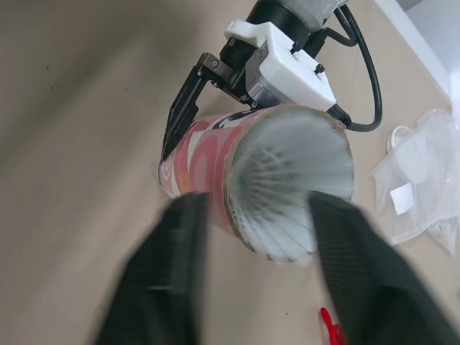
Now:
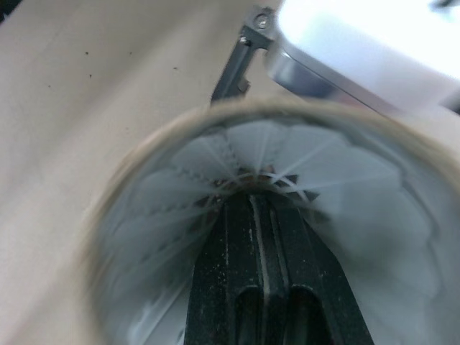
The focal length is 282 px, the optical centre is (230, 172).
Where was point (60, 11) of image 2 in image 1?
[29, 40]
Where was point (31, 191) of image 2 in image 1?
[16, 189]
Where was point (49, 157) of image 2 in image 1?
[31, 159]
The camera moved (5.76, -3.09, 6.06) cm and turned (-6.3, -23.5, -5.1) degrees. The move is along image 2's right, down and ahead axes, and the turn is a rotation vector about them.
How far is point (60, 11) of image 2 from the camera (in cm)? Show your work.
Same point in image 1: (29, 40)
Lens distortion: small
Corrected for the turn = (29, 40) rotated by (6.3, 23.5, 5.1) degrees = (176, 15)
Parallax in x = 176 - 60 = 116 px
Pixels from centre = 176 - 230 = -54 px
Depth = (focal length · move right - pixels from centre · move ahead) / parallax = (282 · 5.76 - (-54) · 6.06) / 116 = (1624.32 - (-327.24)) / 116 = 1951.56 / 116 = 16.8 cm
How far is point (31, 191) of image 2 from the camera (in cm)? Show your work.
Same point in image 1: (16, 189)
Lens distortion: small
Corrected for the turn = (16, 189) rotated by (6.3, 23.5, 5.1) degrees = (162, 146)
Parallax in x = 162 - 31 = 131 px
Pixels from centre = 162 - 230 = -68 px
Depth = (focal length · move right - pixels from centre · move ahead) / parallax = (282 · 5.76 - (-68) · 6.06) / 131 = (1624.32 - (-412.08)) / 131 = 2036.4 / 131 = 15.5 cm
